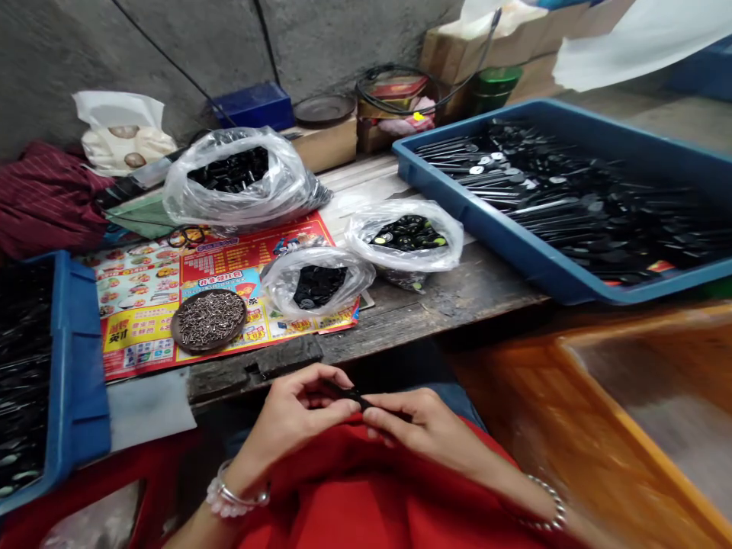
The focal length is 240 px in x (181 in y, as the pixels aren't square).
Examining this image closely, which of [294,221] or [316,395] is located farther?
[294,221]

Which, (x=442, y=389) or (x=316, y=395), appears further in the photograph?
(x=442, y=389)

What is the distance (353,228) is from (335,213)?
0.143 metres

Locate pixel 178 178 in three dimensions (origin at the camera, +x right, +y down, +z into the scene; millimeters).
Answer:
(-261, -181, 286)

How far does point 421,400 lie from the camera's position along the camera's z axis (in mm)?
246

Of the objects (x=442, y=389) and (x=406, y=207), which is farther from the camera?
(x=442, y=389)

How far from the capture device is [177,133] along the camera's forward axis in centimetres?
39.7

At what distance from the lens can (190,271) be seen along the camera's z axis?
37.5 centimetres

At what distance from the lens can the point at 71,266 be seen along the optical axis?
0.303 metres

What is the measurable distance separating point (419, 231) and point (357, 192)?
0.216m

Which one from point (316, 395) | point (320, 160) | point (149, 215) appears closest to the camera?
point (316, 395)

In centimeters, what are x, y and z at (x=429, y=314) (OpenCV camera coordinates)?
(8.2, 7.2, 35.2)

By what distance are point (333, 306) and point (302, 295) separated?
0.173 feet

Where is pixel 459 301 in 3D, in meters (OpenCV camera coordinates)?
(0.121, 0.049, 0.364)

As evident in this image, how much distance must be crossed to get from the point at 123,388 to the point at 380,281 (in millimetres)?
423

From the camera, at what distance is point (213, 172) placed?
1.049 ft

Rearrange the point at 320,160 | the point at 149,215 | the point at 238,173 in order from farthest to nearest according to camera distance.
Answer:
the point at 320,160 > the point at 149,215 > the point at 238,173

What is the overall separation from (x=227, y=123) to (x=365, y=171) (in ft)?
0.913

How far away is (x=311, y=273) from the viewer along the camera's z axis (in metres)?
0.352

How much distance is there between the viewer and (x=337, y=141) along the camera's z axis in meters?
0.461

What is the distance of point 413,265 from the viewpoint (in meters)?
0.324

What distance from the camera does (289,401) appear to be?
0.221 meters

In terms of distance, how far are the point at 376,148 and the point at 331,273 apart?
0.420 m
